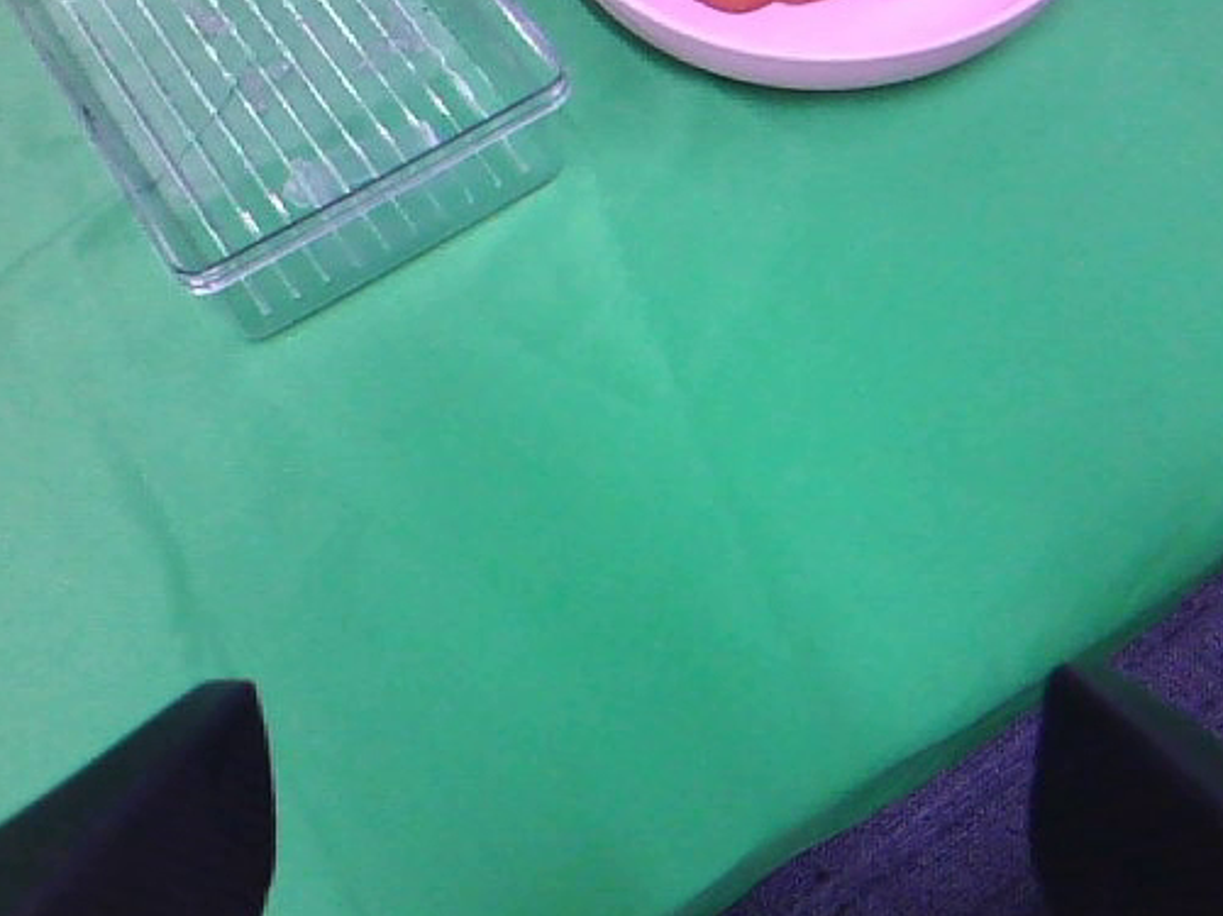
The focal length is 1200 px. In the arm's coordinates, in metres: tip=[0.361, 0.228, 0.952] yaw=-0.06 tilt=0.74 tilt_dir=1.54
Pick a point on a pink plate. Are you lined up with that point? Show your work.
Pink plate: at (928, 18)
Going straight down, the gripper lands at: (649, 859)
Gap right in the picture: about 0.098 m
Gap up in the picture: about 0.284 m
Picture right, in the arm's axes = (cos(yaw), sin(yaw)) = (cos(-0.06), sin(-0.06)) = (0.998, -0.060)
Picture up, in the arm's axes = (-sin(yaw), cos(yaw)) = (0.060, 0.998)
Move = gap right * picture right + gap up * picture up = 0.098 * (0.998, -0.060) + 0.284 * (0.060, 0.998) = (0.115, 0.278) m
Goal = tip + move = (0.361, 0.228) + (0.115, 0.278) = (0.476, 0.506) m
Length of the move = sqrt(0.115^2 + 0.278^2) = 0.301 m
Lined up (within 0.02 m)? 0.301 >= 0.02, so no
